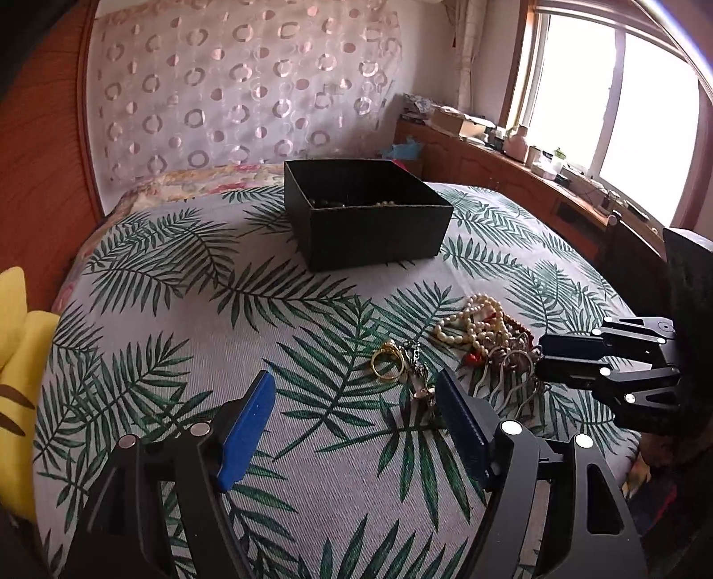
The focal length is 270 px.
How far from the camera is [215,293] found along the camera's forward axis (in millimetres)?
188

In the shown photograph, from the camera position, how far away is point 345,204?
11.87 inches

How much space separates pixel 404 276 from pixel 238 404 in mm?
174

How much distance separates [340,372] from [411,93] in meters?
2.451

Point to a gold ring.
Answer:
(387, 365)

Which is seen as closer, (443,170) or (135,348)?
(135,348)

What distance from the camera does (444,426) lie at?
0.453 ft

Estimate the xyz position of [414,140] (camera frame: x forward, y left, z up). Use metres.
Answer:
(1.812, -0.452, 1.259)

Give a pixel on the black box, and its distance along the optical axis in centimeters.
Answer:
(366, 209), 18.9 centimeters

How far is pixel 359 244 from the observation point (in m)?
0.211

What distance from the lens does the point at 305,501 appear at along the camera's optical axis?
0.102m

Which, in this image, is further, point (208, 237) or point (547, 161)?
point (547, 161)

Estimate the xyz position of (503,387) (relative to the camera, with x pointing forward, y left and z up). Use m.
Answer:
(0.160, -0.100, -0.057)

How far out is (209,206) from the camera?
0.286 meters

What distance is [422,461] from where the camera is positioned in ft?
0.403

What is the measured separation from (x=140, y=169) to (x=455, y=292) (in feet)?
7.297

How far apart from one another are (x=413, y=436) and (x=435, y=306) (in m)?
0.107

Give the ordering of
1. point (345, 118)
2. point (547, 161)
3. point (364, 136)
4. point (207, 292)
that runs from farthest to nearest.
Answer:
point (364, 136) > point (345, 118) > point (547, 161) > point (207, 292)

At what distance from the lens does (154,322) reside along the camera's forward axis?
16.0 centimetres
